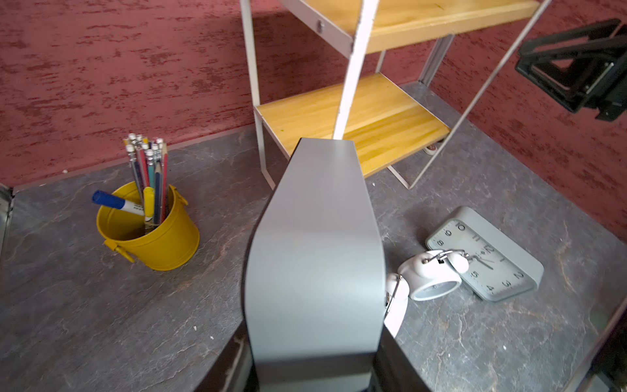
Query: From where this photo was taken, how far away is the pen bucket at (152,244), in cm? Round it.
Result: About 30 cm.
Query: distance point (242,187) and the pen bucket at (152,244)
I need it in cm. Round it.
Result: About 20 cm.
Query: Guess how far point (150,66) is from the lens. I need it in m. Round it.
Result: About 0.41 m.
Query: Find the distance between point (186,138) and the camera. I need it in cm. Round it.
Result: About 55 cm.
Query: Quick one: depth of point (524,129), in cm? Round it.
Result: About 66 cm.
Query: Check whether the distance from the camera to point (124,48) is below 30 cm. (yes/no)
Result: No.
